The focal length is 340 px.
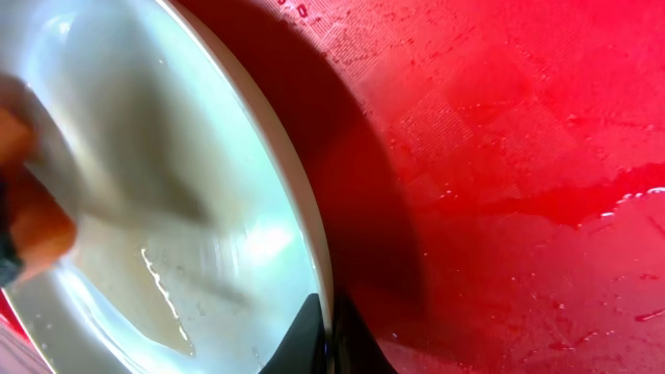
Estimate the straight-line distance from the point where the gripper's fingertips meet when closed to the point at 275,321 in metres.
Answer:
0.03

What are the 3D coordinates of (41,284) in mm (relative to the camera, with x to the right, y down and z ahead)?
(-131, 45, 151)

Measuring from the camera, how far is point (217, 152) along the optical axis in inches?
4.02

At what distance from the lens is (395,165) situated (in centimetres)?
7.8

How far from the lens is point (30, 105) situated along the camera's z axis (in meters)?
0.13

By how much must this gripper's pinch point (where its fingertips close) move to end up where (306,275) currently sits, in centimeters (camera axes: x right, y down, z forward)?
(-0.7, -0.9, 0.2)

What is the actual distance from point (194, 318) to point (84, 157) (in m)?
0.07

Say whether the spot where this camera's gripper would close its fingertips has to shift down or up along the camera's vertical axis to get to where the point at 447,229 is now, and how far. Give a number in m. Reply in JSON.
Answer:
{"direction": "up", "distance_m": 0.025}

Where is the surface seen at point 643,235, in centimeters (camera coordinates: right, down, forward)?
(5.7, 0.9, 6.1)

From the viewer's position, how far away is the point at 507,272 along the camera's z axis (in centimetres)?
7.4

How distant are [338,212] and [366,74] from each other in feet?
0.12

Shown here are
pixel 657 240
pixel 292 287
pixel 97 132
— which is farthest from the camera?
pixel 97 132

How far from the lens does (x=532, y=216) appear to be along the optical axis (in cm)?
6.8

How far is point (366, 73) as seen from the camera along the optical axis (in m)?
0.07

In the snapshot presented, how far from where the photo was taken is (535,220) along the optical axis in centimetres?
6.8

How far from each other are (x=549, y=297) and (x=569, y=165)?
2.9cm

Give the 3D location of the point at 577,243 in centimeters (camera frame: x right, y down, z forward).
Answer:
(4.9, 1.1, 6.6)

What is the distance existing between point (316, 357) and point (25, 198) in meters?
0.14

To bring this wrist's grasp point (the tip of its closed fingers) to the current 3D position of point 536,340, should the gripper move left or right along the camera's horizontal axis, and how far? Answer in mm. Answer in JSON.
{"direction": "right", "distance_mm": 47}

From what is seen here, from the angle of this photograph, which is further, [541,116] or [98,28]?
[98,28]

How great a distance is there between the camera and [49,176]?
0.447 ft

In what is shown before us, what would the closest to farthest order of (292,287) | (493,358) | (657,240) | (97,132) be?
(657,240) → (493,358) → (292,287) → (97,132)

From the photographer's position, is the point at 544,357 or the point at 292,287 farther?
the point at 292,287

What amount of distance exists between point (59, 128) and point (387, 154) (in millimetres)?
128

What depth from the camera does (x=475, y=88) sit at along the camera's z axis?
0.217ft

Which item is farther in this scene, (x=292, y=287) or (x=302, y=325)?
(x=292, y=287)
